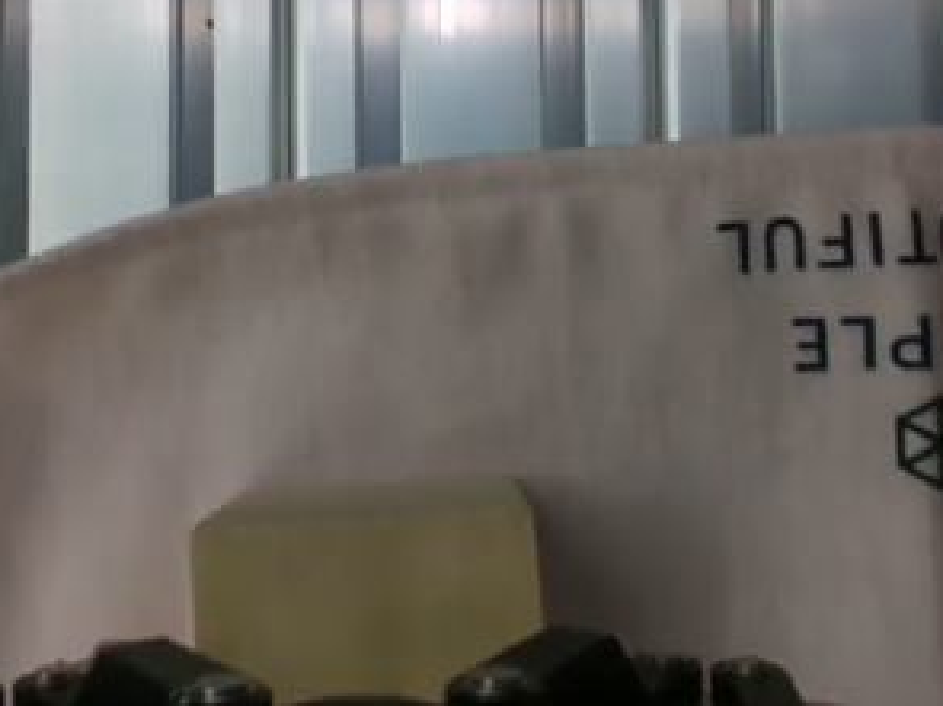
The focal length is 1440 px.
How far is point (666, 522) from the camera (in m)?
0.297
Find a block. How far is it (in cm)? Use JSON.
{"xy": [362, 583], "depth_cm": 24.2}
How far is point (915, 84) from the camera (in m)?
0.307
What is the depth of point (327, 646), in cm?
24.1
